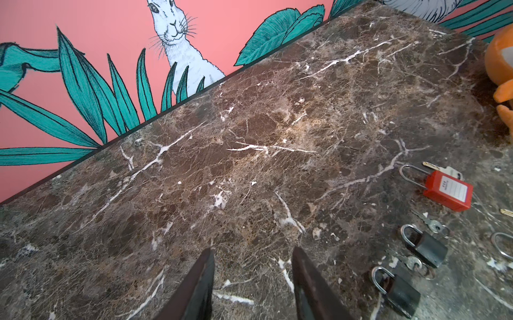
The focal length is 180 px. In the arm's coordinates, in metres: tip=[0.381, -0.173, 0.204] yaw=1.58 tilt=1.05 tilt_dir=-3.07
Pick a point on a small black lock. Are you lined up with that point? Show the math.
Small black lock: at (428, 247)
Spot straight below the gripper: (263, 271)
Error right in the picture: about 0.219 m
Error up in the picture: about 0.023 m
Picture right, in the arm's axes = (cos(yaw), sin(yaw)) = (cos(1.58), sin(1.58)) = (-0.009, 1.000)
Picture up, in the arm's axes = (-sin(yaw), cos(yaw)) = (-1.000, -0.009)
Move = error right * picture right + error up * picture up = 0.219 * (-0.009, 1.000) + 0.023 * (-1.000, -0.009) = (-0.025, 0.219) m
New position = tip + move = (0.381, -0.173) + (-0.025, 0.219) = (0.356, 0.046) m
Distance to move = sqrt((-0.025)^2 + 0.219^2) = 0.220 m
Lined up (within 0.02 m)? 0.220 >= 0.02, so no
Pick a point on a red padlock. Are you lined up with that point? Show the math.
Red padlock: at (447, 190)
Spot straight below the gripper: (263, 271)
Error right in the picture: about 0.273 m
Error up in the picture: about 0.090 m
Picture right, in the arm's axes = (cos(yaw), sin(yaw)) = (cos(1.58), sin(1.58)) = (-0.009, 1.000)
Picture up, in the arm's axes = (-sin(yaw), cos(yaw)) = (-1.000, -0.009)
Move = error right * picture right + error up * picture up = 0.273 * (-0.009, 1.000) + 0.090 * (-1.000, -0.009) = (-0.092, 0.272) m
New position = tip + move = (0.381, -0.173) + (-0.092, 0.272) = (0.289, 0.099) m
Distance to move = sqrt((-0.092)^2 + 0.272^2) = 0.287 m
Lined up (within 0.02 m)? 0.287 >= 0.02, so no
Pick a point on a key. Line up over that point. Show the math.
Key: at (449, 170)
Spot straight below the gripper: (263, 271)
Error right in the picture: about 0.309 m
Error up in the picture: about 0.128 m
Picture right, in the arm's axes = (cos(yaw), sin(yaw)) = (cos(1.58), sin(1.58)) = (-0.009, 1.000)
Picture up, in the arm's axes = (-sin(yaw), cos(yaw)) = (-1.000, -0.009)
Move = error right * picture right + error up * picture up = 0.309 * (-0.009, 1.000) + 0.128 * (-1.000, -0.009) = (-0.131, 0.308) m
New position = tip + move = (0.381, -0.173) + (-0.131, 0.308) = (0.250, 0.135) m
Distance to move = sqrt((-0.131)^2 + 0.308^2) = 0.335 m
Lined up already (within 0.02 m)? 0.335 >= 0.02, so no
